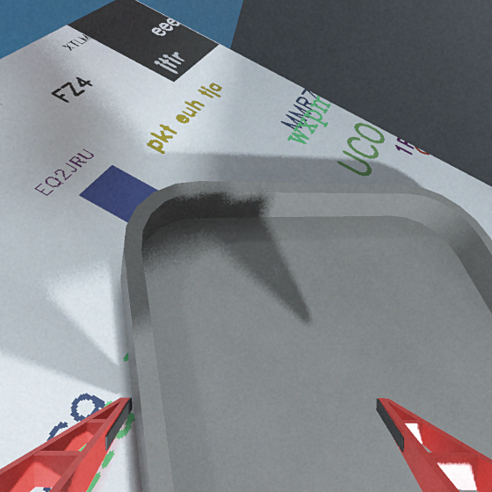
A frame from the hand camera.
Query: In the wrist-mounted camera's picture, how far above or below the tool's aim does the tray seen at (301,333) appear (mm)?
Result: 13 up
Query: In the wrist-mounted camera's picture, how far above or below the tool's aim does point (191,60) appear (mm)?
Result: 172 up
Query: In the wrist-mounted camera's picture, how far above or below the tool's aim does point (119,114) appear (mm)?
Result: 123 up
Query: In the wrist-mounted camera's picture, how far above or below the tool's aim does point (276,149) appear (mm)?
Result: 106 up
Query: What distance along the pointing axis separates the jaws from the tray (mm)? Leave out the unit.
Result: 44
